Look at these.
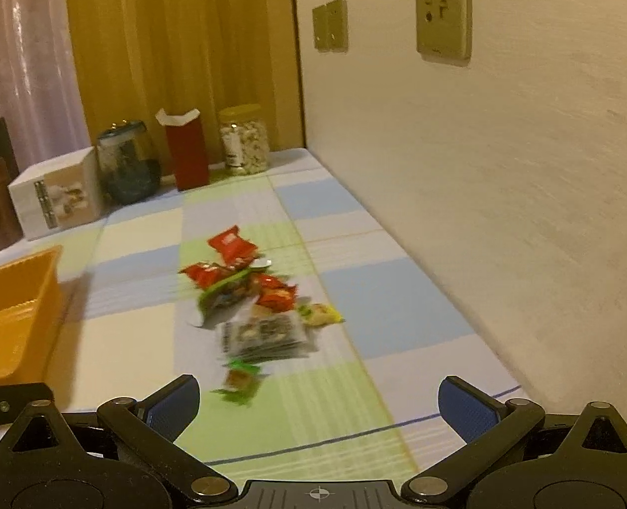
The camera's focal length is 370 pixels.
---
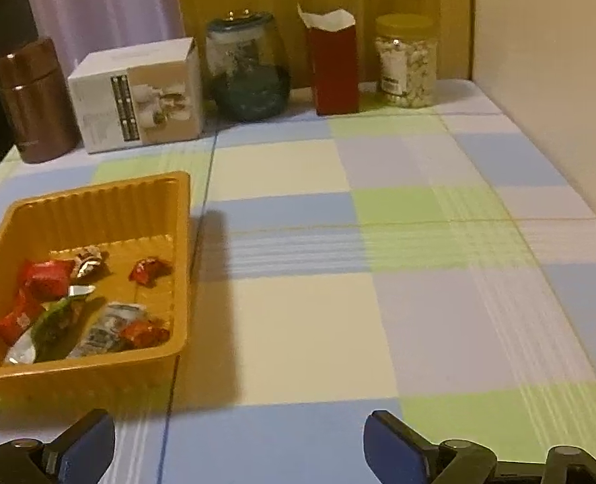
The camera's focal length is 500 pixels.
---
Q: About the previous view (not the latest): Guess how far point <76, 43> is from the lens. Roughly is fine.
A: 24 inches
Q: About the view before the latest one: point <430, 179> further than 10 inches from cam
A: Yes
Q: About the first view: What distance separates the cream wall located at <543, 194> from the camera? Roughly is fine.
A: 9 inches
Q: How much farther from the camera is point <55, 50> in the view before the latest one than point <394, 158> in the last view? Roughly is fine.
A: 20 inches
